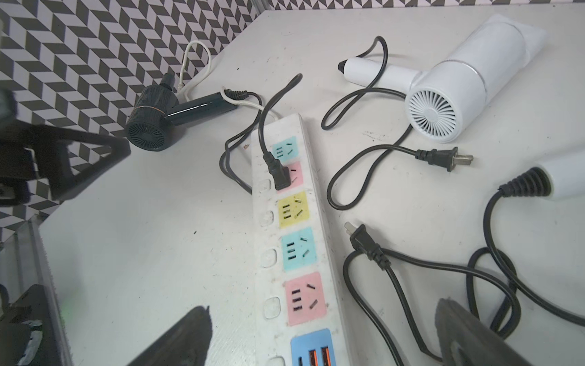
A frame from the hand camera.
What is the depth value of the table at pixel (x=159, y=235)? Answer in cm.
About 34.0 cm.
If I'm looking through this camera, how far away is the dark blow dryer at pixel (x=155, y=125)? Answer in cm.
About 42.3 cm.
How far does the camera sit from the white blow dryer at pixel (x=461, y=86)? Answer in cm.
About 20.4 cm.
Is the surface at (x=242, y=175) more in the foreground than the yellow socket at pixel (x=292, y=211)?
No.
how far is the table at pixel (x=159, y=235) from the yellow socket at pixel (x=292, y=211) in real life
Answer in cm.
About 21.9 cm.
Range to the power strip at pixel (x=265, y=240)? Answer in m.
About 0.237 m.
